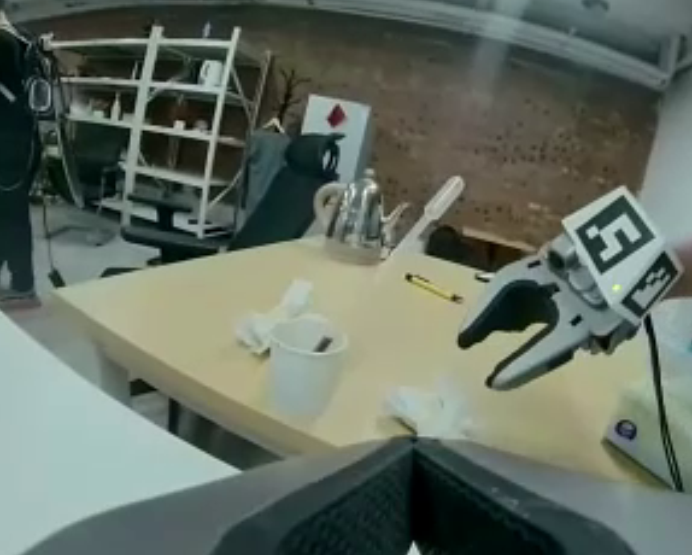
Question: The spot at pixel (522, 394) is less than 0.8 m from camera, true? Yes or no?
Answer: yes

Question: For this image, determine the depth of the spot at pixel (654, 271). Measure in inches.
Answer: 8.3 in

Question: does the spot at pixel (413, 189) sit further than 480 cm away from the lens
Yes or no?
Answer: no

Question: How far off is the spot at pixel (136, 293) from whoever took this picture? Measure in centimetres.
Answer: 49.5 cm

